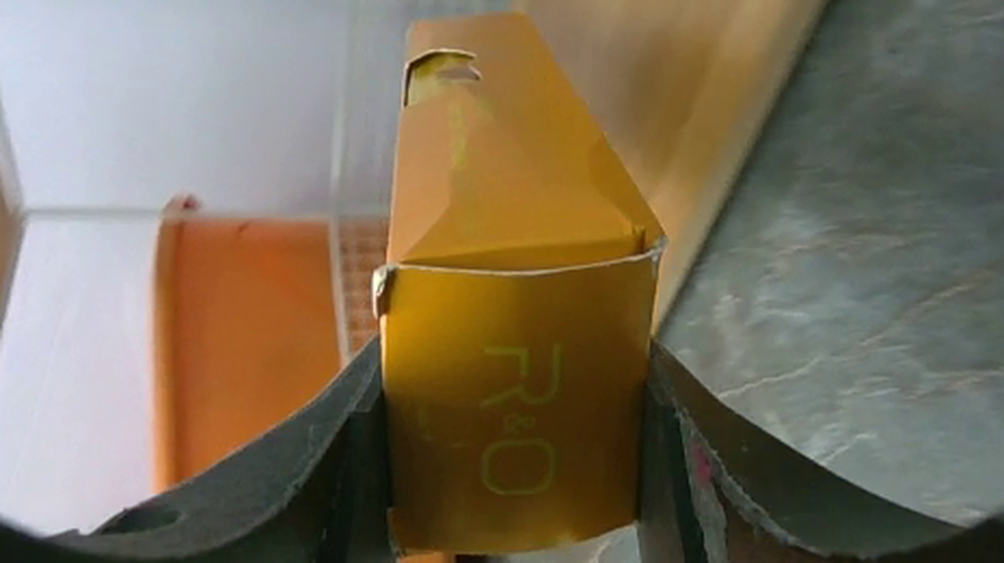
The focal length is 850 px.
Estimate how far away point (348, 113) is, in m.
0.74
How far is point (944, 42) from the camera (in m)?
0.16
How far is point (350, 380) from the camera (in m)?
0.12
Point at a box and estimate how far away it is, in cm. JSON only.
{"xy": [517, 283], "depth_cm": 11.3}
